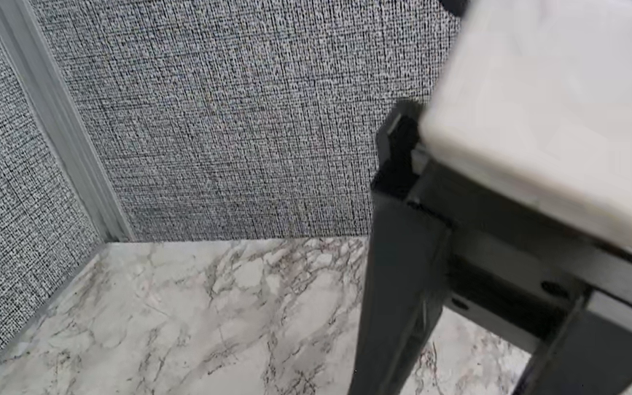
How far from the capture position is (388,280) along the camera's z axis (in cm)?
12.8

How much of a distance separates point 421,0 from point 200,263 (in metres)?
0.407

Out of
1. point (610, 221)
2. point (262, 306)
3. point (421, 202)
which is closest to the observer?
point (610, 221)

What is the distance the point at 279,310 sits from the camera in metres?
0.557

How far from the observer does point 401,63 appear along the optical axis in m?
0.623

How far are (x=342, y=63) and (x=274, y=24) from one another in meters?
0.091

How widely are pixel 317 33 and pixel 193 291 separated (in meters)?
0.331

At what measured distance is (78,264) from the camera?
732mm

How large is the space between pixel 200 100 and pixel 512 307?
60.9 cm

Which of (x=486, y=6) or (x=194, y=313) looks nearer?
(x=486, y=6)

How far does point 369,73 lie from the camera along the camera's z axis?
636mm

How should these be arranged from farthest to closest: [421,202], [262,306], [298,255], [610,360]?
1. [298,255]
2. [262,306]
3. [421,202]
4. [610,360]

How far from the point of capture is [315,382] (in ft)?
1.484

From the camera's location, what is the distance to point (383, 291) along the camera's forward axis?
0.420ft

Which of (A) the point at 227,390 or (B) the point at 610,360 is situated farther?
(A) the point at 227,390

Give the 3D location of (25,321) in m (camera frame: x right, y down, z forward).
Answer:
(-0.377, 0.156, 0.643)

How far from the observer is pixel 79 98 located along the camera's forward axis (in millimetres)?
747

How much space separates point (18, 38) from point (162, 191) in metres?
0.245

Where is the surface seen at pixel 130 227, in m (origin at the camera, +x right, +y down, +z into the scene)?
(-0.302, 0.054, 0.832)

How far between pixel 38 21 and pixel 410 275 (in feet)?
2.386

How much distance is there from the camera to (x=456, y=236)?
132 millimetres

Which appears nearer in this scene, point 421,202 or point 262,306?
point 421,202

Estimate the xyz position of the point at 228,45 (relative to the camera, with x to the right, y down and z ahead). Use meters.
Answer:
(-0.105, -0.168, 0.662)
